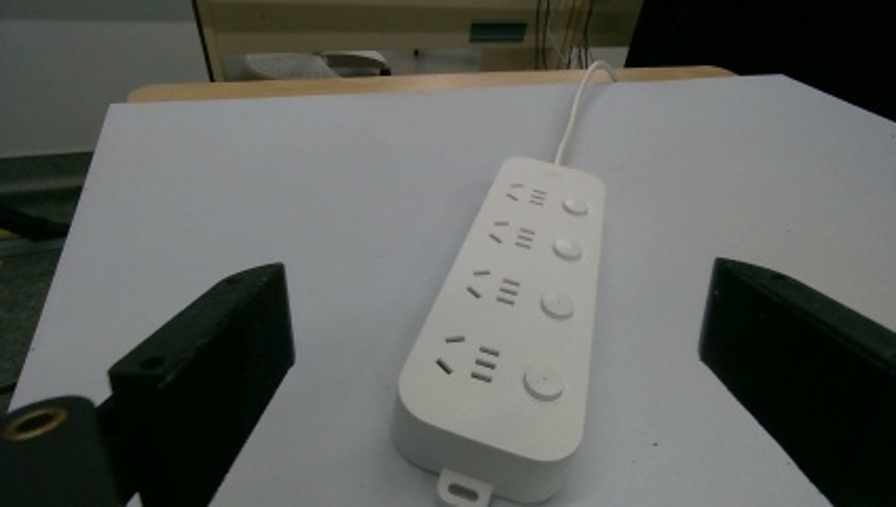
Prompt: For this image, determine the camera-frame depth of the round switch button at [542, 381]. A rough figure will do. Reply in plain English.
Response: Around 170mm.

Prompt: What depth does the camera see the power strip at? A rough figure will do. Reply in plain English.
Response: Maybe 170mm.

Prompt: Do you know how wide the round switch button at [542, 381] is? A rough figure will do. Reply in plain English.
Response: Approximately 14mm.

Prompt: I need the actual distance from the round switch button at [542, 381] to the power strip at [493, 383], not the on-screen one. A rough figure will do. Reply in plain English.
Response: About 18mm apart.

